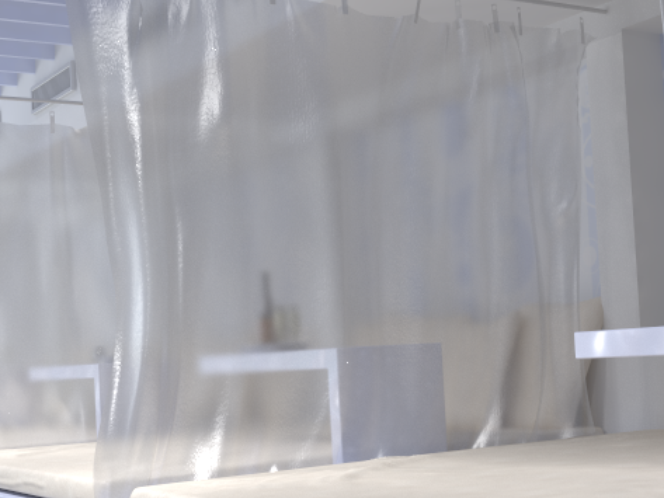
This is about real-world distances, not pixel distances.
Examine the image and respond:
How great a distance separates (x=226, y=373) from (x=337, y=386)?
1.21 feet

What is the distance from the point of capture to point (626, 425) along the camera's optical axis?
4.57 meters

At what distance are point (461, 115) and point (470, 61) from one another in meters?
0.19

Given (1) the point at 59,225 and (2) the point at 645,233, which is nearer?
(2) the point at 645,233

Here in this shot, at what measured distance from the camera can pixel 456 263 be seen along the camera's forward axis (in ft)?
13.7

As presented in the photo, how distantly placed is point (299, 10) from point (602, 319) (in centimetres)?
167

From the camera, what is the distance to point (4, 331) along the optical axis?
564cm

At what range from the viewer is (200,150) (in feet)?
12.4

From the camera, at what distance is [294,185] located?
3.93 m

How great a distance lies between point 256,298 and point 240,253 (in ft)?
0.47

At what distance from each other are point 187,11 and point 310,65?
43 centimetres

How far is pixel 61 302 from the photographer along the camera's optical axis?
581 centimetres

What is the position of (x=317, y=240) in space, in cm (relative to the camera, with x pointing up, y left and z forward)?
(3, 4, 393)

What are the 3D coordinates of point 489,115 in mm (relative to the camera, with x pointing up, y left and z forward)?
(462, -546, 4308)

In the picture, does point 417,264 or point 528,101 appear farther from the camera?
point 528,101

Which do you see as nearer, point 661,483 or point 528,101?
point 661,483

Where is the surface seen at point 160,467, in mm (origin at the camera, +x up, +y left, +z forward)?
(-636, 495, 3635)

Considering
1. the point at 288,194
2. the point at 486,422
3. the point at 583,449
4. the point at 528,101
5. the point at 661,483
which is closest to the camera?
the point at 661,483

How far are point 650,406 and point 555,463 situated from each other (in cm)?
131

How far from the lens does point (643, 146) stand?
461 centimetres

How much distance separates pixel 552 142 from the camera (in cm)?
451

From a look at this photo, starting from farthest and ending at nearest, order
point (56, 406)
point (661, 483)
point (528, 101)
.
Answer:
point (56, 406) → point (528, 101) → point (661, 483)

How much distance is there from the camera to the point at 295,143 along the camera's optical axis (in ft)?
12.9
